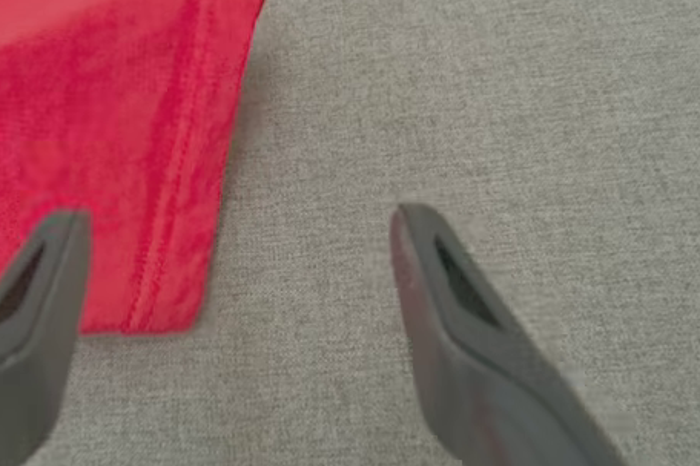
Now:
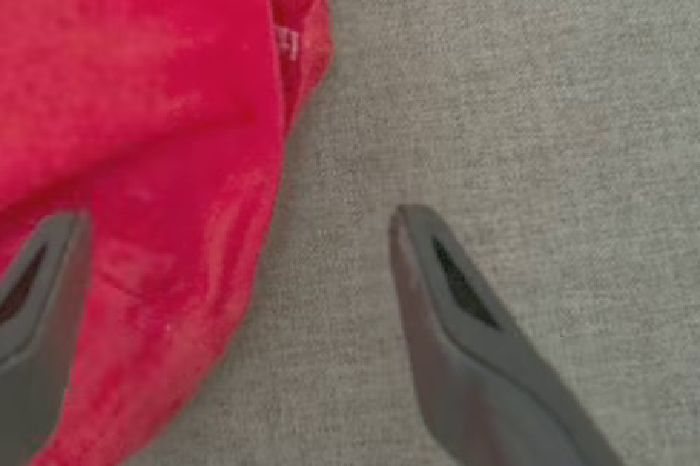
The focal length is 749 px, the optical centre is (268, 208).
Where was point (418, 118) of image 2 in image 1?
[431, 98]
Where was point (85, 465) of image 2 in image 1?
[178, 312]
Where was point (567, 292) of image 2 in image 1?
[540, 208]
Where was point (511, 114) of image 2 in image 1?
[499, 95]
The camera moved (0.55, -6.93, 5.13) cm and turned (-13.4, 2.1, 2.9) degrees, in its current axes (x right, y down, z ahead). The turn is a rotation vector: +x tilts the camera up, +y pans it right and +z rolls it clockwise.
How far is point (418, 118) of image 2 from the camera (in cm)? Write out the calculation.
In image 1: (431, 98)
Lens distortion: small
Corrected for the turn = (431, 98) rotated by (13.4, -2.1, -2.9) degrees = (401, -97)
Parallax in y = -97 - 118 = -215 px
Pixels from centre = -97 - 208 = -305 px
Depth = (focal length * move down - pixels from centre * move ahead) / parallax = (749 * (-6.93) - (-305) * 5.13) / (-215) = (-5190.57 - (-1564.65)) / (-215) = -3625.92 / (-215) = 16.9 cm
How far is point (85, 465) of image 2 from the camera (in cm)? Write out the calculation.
In image 1: (178, 312)
Lens distortion: small
Corrected for the turn = (178, 312) rotated by (13.4, -2.1, -2.9) degrees = (151, 141)
Parallax in y = 141 - 465 = -324 px
Pixels from centre = 141 - 208 = -67 px
Depth = (focal length * move down - pixels from centre * move ahead) / parallax = (749 * (-6.93) - (-67) * 5.13) / (-324) = (-5190.57 - (-343.71)) / (-324) = -4846.86 / (-324) = 15.0 cm
